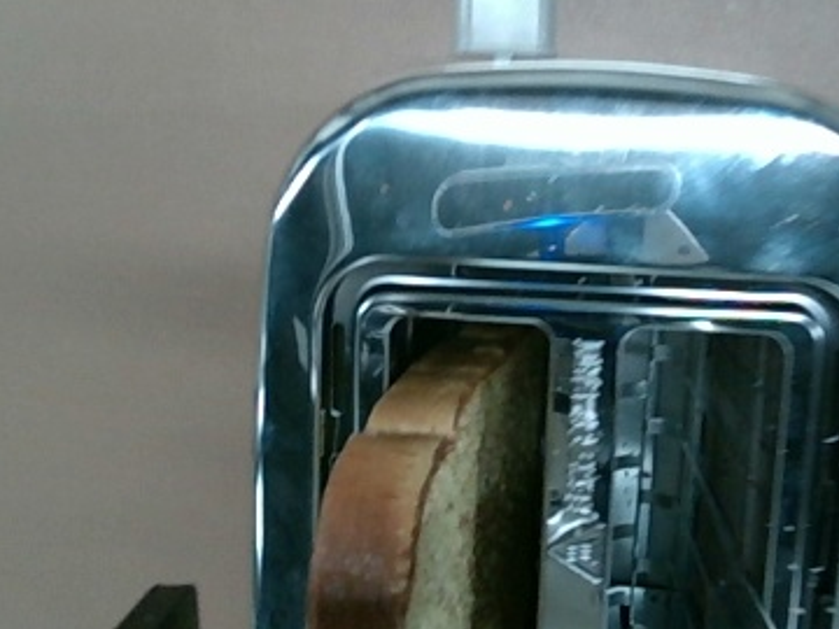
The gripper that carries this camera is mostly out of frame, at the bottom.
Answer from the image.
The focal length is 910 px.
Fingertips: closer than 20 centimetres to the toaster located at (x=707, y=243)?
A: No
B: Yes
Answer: B
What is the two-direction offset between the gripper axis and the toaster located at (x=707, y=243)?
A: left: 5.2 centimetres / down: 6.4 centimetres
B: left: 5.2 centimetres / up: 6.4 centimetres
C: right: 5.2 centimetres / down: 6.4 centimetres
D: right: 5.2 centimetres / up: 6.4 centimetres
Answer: D
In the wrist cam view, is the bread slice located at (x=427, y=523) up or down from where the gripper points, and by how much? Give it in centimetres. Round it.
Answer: 1 centimetre up
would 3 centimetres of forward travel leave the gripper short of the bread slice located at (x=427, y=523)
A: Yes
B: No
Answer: B
